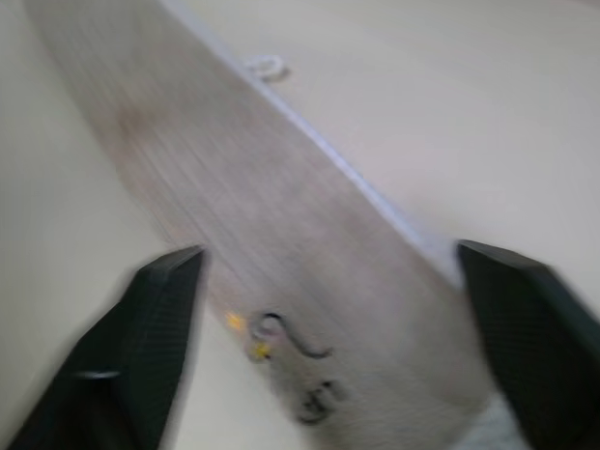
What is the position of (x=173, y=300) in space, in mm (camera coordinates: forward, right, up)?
(76, -25, -15)

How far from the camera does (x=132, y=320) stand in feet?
0.20

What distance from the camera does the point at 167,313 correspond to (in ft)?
0.24

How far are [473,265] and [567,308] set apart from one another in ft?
0.09

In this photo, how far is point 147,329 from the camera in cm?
6.3

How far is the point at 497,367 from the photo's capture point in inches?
3.19

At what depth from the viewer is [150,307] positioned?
0.215 ft

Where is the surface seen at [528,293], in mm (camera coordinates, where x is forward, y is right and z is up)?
(72, 43, -13)

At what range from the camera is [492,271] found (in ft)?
0.28

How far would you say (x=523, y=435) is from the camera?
73mm

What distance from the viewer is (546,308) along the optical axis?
0.07 meters

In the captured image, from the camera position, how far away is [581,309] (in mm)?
65

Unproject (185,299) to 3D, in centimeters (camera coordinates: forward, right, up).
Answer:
(8.5, -2.6, -1.7)
